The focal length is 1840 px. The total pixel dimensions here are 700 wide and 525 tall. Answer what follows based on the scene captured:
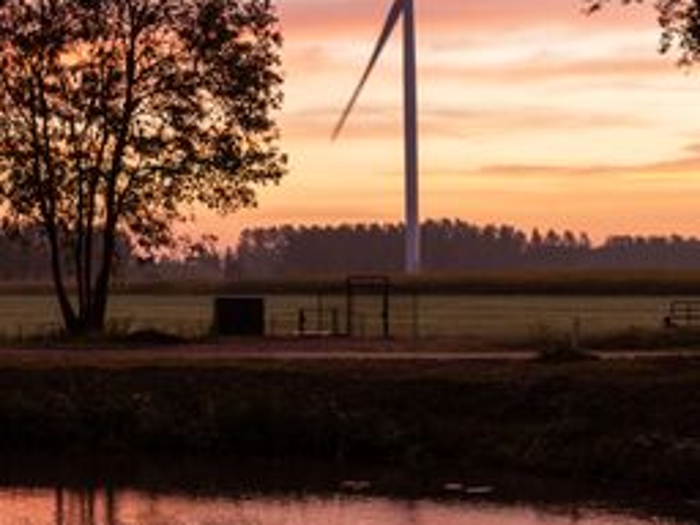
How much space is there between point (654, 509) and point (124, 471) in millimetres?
9873

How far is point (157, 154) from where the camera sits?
54560 mm

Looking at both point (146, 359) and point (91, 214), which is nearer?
point (146, 359)

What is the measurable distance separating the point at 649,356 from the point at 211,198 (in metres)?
17.6

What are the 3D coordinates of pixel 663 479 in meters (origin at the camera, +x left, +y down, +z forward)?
(-5.20, 3.61, 32.08)

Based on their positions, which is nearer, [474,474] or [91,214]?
[474,474]

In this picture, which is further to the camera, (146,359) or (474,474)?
(146,359)

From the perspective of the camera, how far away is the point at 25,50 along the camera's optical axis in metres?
54.1

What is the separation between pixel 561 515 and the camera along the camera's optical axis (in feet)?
93.9

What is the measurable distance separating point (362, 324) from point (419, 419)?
2858cm

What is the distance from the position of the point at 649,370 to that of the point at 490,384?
10.3ft

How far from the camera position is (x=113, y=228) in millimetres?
55281

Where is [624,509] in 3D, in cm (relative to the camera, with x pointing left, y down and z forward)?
(-417, 376, 2929)

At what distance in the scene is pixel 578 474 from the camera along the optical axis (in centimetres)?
3310

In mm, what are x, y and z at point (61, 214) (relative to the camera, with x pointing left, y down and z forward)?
(8667, -1412, 55082)

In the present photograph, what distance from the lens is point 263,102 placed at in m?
55.2

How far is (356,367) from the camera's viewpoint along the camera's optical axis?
132 ft

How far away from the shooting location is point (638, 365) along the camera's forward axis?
129 feet

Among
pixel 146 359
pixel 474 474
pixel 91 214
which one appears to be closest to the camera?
pixel 474 474

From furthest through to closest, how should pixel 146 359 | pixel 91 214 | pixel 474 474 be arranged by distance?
pixel 91 214 → pixel 146 359 → pixel 474 474

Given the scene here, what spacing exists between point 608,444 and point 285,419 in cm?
688

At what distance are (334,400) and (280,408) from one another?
1.12 meters

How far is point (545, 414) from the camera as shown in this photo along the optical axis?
118 ft
